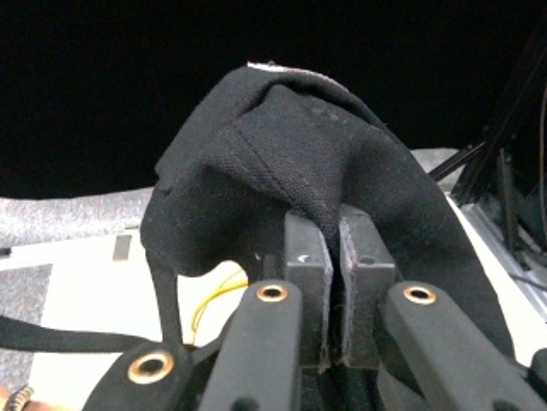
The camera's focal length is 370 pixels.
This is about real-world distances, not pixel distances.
Measure the straight-line distance from pixel 118,220 to pixel 117,312. A rough figure will do. Say it as you would aloud.
One hundred one centimetres.

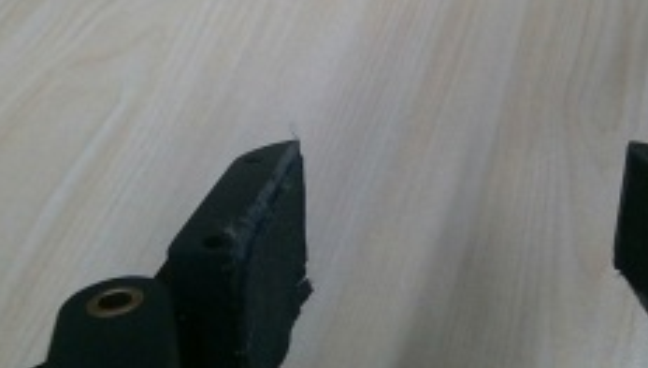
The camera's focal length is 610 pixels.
Measure the straight-line distance from pixel 640,195 to pixel 624,144. A rough figure will do. Say it as you would aloud.
Eleven centimetres.

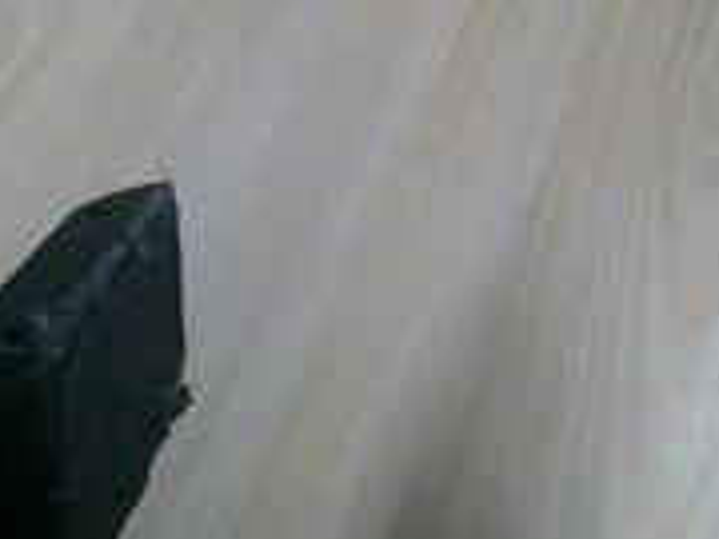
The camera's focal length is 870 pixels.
Measure the straight-line distance from pixel 505,93 to pixel 425,473. A rough figure will do. Say it as you would aloud.
Nine centimetres.

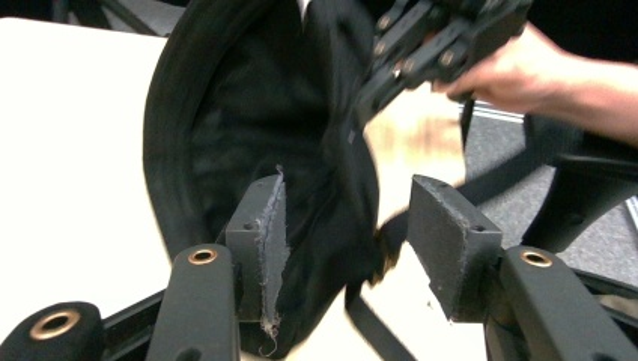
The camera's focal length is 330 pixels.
Measure the straight-line distance from pixel 26,241 to pixel 461,143. A rough figure will do. Say it as you would aloud.
Forty centimetres.

